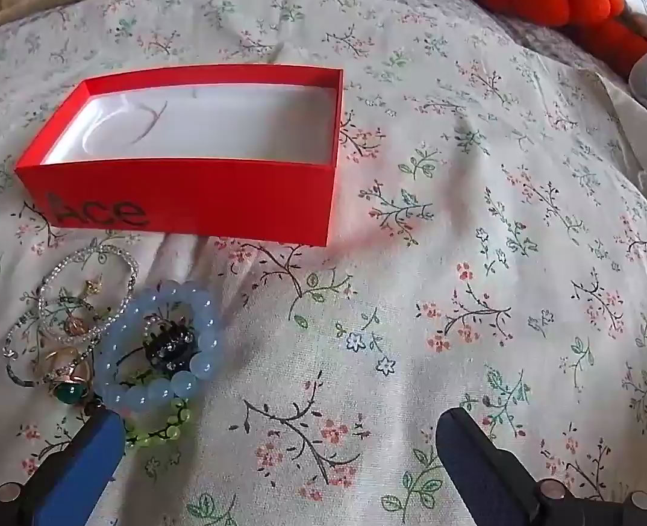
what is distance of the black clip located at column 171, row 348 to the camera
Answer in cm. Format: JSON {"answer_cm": 15.0}
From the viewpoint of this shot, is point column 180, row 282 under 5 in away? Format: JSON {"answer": false}
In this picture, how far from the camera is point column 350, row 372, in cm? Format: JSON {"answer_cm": 16.0}
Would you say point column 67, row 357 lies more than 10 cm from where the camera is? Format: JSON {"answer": true}
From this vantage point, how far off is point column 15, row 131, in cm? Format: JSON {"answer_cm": 24.1}
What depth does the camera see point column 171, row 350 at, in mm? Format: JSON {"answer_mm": 150}
